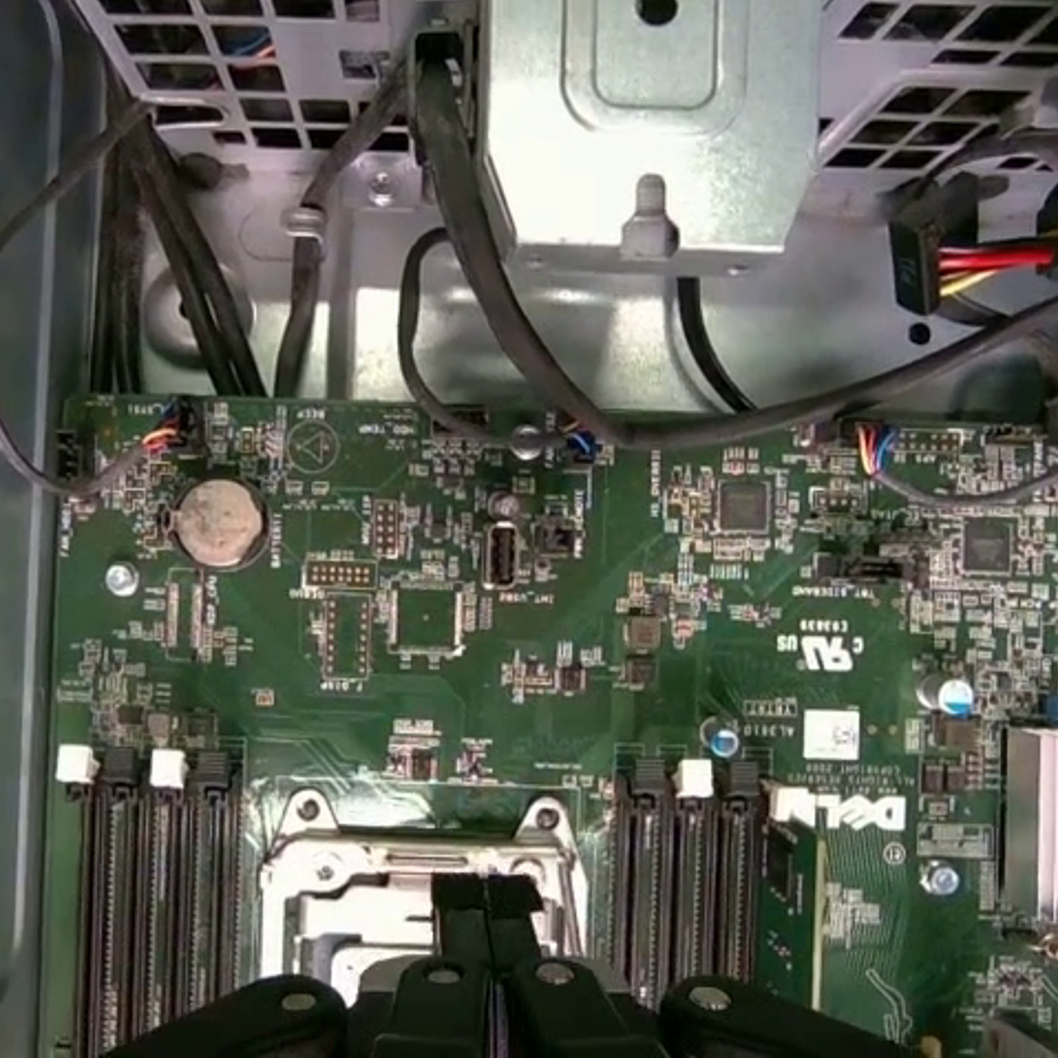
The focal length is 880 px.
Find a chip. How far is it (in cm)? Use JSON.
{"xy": [988, 537], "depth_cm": 20.5}
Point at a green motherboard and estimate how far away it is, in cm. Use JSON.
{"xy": [714, 688], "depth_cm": 20.6}
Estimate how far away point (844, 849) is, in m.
0.20
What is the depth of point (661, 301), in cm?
22.0
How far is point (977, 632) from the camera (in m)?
0.20
